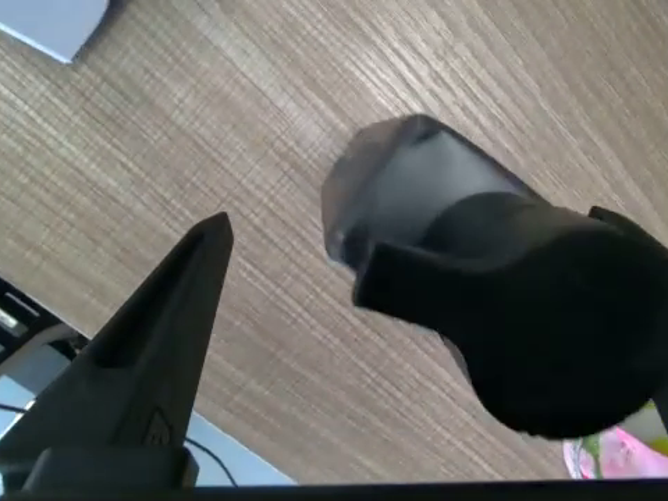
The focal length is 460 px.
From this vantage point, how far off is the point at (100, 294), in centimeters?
19.0
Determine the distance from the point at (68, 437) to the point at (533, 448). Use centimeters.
22.2
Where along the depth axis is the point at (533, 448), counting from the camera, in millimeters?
224
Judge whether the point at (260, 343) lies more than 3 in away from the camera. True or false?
true
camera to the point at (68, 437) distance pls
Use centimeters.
6.6
